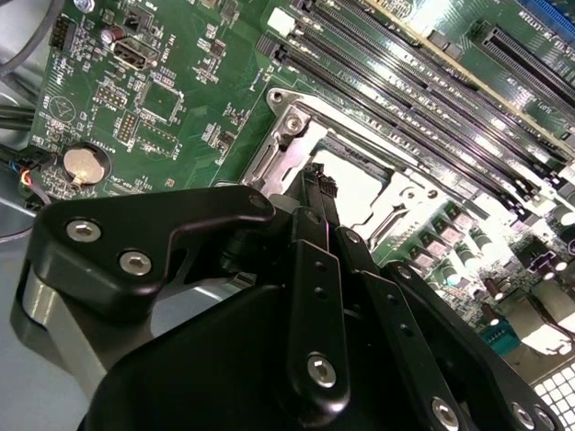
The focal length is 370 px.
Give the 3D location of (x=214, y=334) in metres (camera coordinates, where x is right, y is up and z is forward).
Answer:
(-0.014, -0.023, 0.070)

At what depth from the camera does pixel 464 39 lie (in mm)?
152

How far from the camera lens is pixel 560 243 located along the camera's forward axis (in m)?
0.204

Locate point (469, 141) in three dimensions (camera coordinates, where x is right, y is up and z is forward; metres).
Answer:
(0.086, 0.035, 0.171)

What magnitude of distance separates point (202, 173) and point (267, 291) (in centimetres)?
11.5

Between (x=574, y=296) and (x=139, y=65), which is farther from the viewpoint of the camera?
(x=574, y=296)

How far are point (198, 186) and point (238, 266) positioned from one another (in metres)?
0.095

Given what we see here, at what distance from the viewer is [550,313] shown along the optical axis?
0.672 ft

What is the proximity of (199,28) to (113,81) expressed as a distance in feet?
0.156

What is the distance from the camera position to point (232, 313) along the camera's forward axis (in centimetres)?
7.6

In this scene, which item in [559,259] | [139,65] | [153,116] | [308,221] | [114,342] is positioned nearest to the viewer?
[114,342]

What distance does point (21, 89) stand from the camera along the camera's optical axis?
178mm

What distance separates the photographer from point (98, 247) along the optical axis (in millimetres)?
70

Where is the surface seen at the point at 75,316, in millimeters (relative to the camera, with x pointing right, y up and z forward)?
(-39, -19, 67)

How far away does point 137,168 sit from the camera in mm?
186

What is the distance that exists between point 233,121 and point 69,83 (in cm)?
7.7

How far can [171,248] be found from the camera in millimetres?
84

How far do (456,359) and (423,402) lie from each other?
34mm

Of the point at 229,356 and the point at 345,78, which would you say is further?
the point at 345,78

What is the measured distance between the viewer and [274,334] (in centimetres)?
7.5

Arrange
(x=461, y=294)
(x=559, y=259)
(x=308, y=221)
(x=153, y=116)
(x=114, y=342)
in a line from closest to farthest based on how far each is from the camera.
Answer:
1. (x=114, y=342)
2. (x=308, y=221)
3. (x=153, y=116)
4. (x=559, y=259)
5. (x=461, y=294)

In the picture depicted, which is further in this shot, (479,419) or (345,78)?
(345,78)
